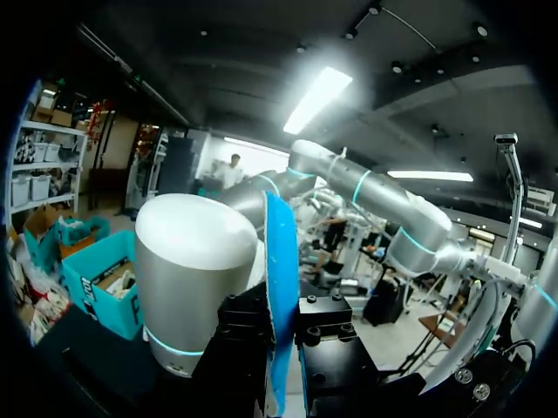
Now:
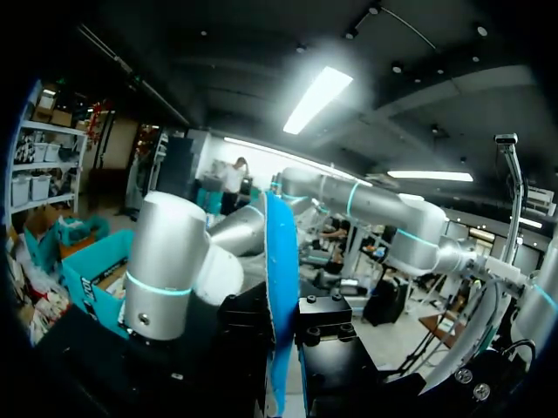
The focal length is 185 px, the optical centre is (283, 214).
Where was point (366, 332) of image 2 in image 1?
[366, 332]
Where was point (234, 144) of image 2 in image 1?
[235, 144]
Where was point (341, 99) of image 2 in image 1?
[341, 99]
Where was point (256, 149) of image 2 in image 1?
[256, 149]
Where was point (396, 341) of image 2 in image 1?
[396, 341]
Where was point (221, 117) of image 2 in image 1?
[221, 118]
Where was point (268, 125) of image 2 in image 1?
[268, 125]
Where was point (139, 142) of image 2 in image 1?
[139, 142]
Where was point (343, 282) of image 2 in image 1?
[343, 282]
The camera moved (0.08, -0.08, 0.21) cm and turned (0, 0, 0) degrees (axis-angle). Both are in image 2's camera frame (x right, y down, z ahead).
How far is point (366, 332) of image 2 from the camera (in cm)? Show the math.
Same point in image 1: (366, 332)
Lens distortion: too large to triangulate
Depth ≈ 162.4 cm
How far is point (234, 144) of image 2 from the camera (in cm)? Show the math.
Same point in image 1: (235, 144)
Lens distortion: too large to triangulate
Depth ≈ 446.0 cm
